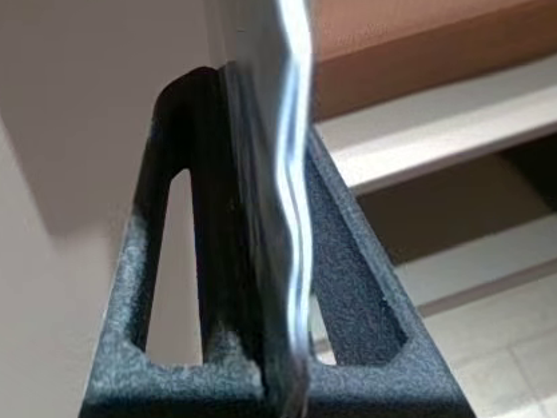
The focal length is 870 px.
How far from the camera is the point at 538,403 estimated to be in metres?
1.040

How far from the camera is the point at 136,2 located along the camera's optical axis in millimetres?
249

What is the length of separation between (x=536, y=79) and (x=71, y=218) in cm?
47.1

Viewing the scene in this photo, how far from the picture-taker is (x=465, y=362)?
1.052 m

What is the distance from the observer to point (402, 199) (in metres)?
1.060

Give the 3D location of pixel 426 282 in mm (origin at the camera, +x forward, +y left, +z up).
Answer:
(1014, -160, -80)

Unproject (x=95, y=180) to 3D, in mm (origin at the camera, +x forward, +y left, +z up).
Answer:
(324, 70, 10)

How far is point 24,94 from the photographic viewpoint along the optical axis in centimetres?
26.3

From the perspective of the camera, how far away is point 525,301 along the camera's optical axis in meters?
1.095

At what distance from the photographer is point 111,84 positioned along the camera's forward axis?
0.278 meters

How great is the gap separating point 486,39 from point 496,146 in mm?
83

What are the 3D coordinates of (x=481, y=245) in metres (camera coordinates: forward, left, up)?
(1.044, -0.227, -0.039)

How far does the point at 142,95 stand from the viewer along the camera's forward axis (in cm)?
29.0

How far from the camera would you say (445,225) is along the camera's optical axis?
3.447 feet
